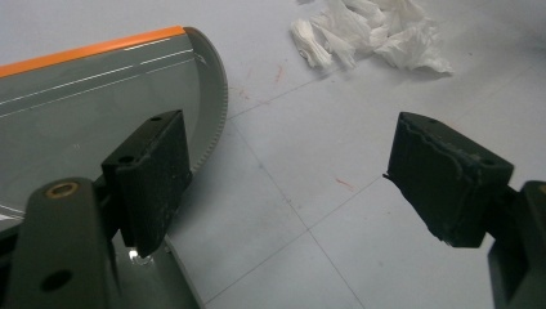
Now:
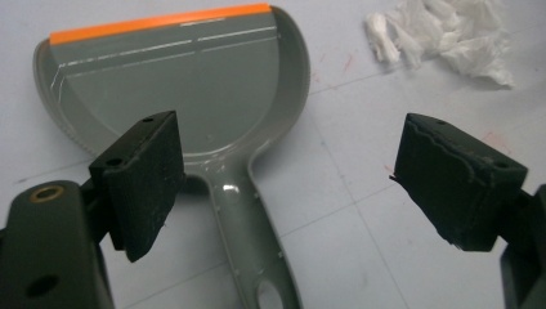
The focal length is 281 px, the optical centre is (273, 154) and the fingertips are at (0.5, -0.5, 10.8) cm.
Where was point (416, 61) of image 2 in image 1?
[350, 61]
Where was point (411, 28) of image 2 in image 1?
[338, 30]
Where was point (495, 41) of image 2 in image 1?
[422, 29]
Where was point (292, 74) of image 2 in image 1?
[214, 94]
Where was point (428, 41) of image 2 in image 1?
[358, 40]
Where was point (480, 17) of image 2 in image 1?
[404, 9]
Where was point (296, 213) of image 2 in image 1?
[238, 257]
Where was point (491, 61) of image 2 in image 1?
[424, 49]
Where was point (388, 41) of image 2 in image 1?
[317, 46]
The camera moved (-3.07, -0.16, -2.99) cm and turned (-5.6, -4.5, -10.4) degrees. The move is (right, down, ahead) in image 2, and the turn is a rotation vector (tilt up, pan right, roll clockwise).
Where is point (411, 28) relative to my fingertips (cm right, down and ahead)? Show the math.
Match in image 1: (338, 30)
Lens distortion: small
Corrected for the turn = (338, 30) rotated by (5.6, 4.5, 10.4) degrees = (391, 9)
Shift in x = 391 − 411 = -20 px
Pixels from centre = 391 − 273 = 118 px
Depth = (focal length × move right − pixels from centre × move ahead) ÷ shift = (281 × (-3.07) − 118 × (-2.99)) ÷ (-20) = (-862.67 − (-352.82)) ÷ (-20) = -509.85 ÷ (-20) = 25.5 cm
Right of the camera ≈ 12.7 cm
Down from the camera ≈ -11.6 cm
From the fingertips = (right, down, depth) − fingertips = (12.7, -11.6, 25.5) − (0.5, -0.5, 10.8) = (12.2, -11.1, 14.7) cm
Between the fingers? no
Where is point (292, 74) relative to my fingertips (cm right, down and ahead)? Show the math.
Match in image 1: (214, 94)
Lens distortion: small
Corrected for the turn = (214, 94) rotated by (5.6, 4.5, 10.4) degrees = (250, 58)
Shift in x = 250 − 292 = -42 px
Pixels from centre = 250 − 273 = -23 px
Depth = (focal length × move right − pixels from centre × move ahead) ÷ shift = (281 × (-3.07) − (-23) × (-2.99)) ÷ (-42) = (-862.67 − 68.77) ÷ (-42) = -931.44 ÷ (-42) = 22.2 cm
Right of the camera = (x − centre x) × depth ÷ focal length = (292 − 273) × 22.2 ÷ 281 = 1.5 cm
Down from the camera = (y − centre y) × depth ÷ focal length = (74 − 154) × 22.2 ÷ 281 = -6.3 cm
From the fingertips = (right, down, depth) − fingertips = (1.5, -6.3, 22.2) − (0.5, -0.5, 10.8) = (1.0, -5.8, 11.4) cm
Between the fingers? no
